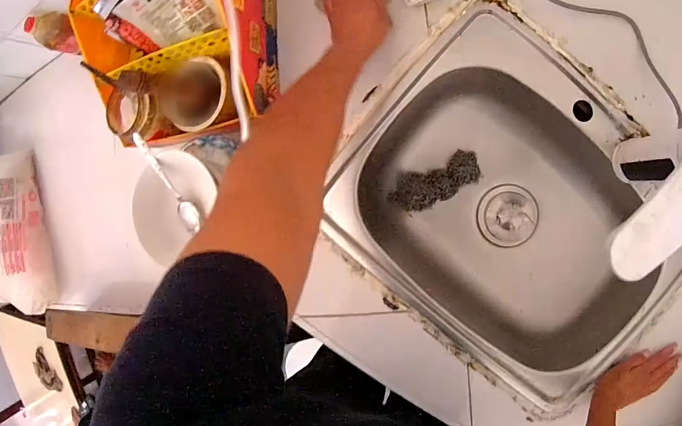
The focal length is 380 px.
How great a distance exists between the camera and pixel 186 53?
0.448 m

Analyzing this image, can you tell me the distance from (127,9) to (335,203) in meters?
0.403

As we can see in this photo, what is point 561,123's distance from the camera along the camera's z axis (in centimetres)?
54.1

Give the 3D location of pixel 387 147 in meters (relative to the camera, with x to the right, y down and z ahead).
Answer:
(0.077, -0.109, 0.625)

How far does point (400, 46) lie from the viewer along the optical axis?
498 millimetres

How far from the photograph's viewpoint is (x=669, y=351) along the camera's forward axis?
0.417 meters

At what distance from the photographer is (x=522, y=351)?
1.897 ft

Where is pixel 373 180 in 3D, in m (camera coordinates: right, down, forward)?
(0.055, -0.055, 0.644)

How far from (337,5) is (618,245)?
17.88 inches

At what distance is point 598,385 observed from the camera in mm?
455

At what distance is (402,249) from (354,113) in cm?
24.9

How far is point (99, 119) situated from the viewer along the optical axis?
2.098 feet

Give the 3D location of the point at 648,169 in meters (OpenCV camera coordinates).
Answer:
(0.404, -0.060, 0.385)

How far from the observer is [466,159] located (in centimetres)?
60.3

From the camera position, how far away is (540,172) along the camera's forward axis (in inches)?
23.71
